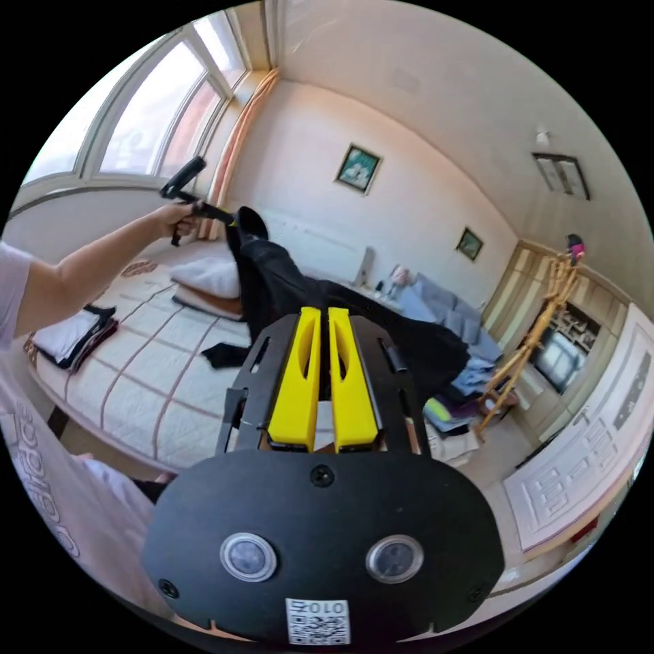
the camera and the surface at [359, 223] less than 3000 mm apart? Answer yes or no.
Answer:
Yes.
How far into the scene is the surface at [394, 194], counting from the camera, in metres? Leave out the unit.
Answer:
1.642
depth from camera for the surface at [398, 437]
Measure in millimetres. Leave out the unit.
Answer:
59
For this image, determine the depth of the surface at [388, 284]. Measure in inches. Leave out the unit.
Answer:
84.5
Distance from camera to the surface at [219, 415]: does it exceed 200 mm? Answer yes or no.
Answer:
Yes.
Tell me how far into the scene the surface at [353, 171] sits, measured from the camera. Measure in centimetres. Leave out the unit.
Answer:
148.9
